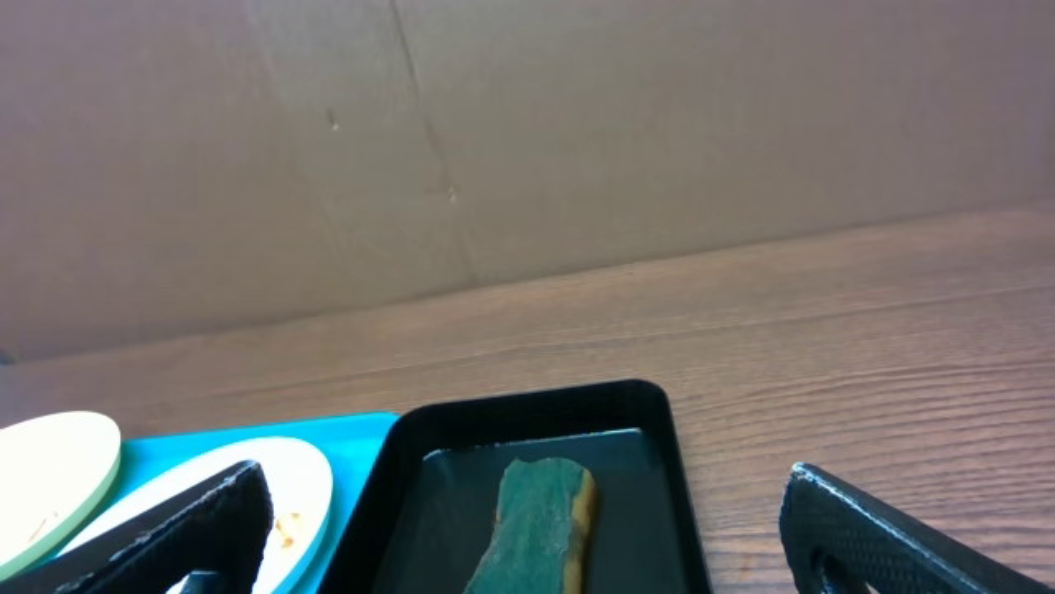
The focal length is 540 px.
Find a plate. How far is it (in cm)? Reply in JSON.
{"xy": [294, 464], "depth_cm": 38.9}
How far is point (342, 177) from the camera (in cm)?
60.4
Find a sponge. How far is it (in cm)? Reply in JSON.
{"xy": [548, 489], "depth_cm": 30.0}
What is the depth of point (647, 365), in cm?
43.9
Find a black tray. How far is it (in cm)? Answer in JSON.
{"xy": [416, 537], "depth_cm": 32.1}
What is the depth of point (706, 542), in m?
0.282
